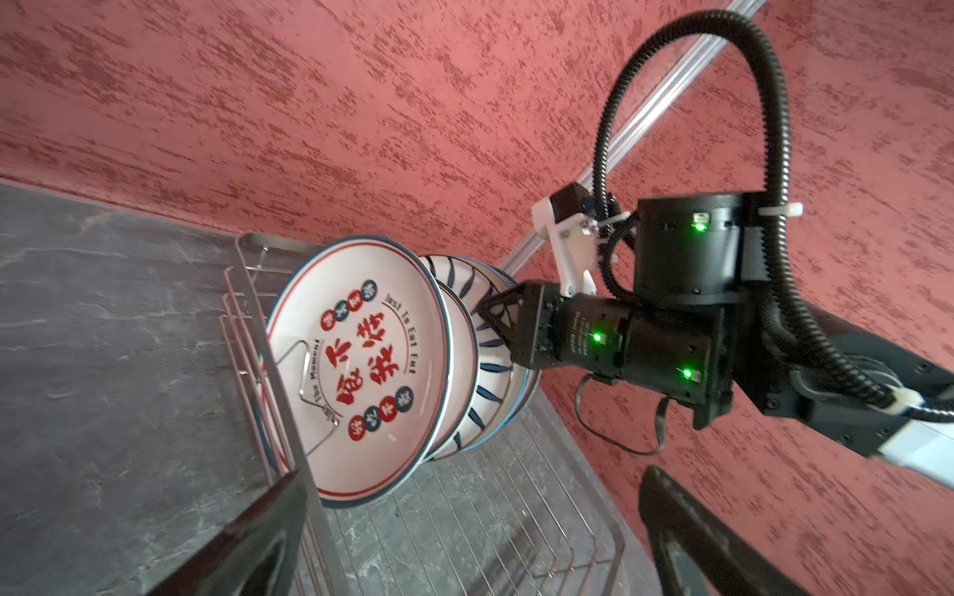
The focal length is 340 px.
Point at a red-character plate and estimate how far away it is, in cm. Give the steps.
Position in the image: (362, 301)
Endpoints: (332, 244), (406, 477)
Size in the image = √((406 - 332)² + (477 - 244)²) = 244 px
Physical size ≈ 19.2 cm
Distance = focal length × physical size / size in the image = 340 × 19.2 / 244 = 26.8 cm
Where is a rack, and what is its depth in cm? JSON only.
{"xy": [501, 520], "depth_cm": 42.6}
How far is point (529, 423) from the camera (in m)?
0.626
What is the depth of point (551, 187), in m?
0.778
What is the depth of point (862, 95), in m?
0.560
